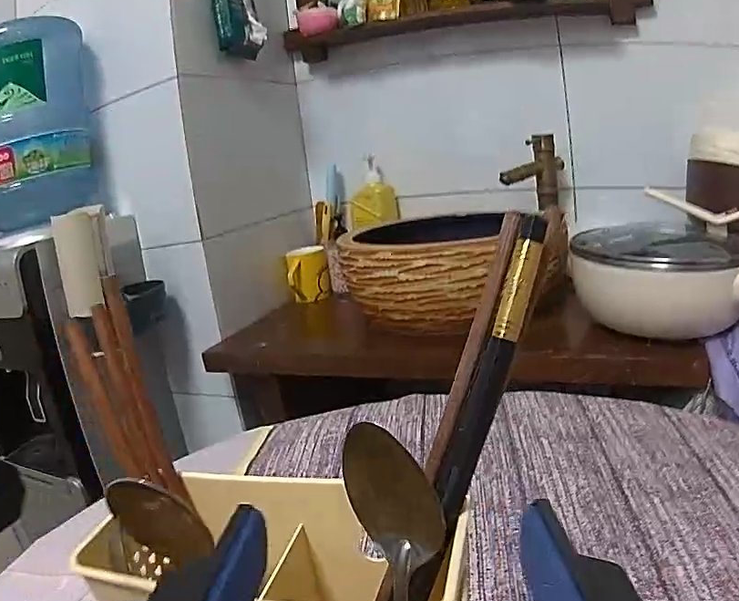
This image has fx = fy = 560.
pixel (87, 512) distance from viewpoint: 471 mm
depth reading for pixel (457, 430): 175 mm
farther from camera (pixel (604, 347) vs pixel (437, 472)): pixel (604, 347)
